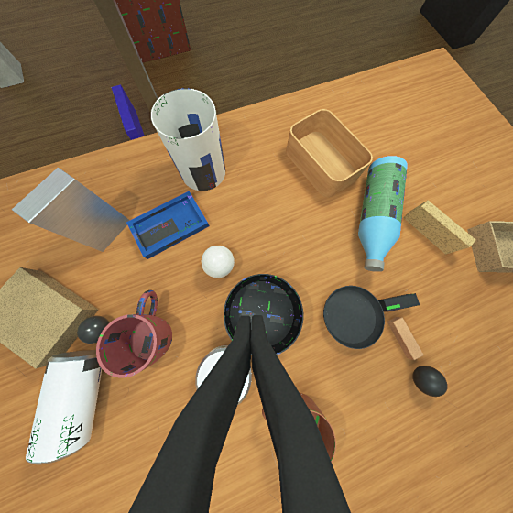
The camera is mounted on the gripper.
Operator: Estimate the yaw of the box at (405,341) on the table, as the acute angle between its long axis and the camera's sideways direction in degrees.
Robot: roughly 67°
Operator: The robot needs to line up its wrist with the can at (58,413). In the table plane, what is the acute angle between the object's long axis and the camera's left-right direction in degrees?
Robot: roughly 90°
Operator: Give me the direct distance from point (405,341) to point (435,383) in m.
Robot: roughly 0.06 m
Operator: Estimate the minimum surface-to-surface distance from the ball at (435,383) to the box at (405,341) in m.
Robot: roughly 0.01 m
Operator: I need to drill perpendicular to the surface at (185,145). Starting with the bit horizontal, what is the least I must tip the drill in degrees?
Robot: roughly 0°
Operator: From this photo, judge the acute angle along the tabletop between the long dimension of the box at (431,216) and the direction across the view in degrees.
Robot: roughly 48°
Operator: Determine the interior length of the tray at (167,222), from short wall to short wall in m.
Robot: roughly 0.11 m
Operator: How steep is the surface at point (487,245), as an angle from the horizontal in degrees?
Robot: roughly 90°
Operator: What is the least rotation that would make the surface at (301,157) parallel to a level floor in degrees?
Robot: roughly 90°
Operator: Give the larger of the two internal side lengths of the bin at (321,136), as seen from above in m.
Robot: roughly 0.15 m
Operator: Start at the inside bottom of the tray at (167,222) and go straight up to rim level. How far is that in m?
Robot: roughly 0.01 m
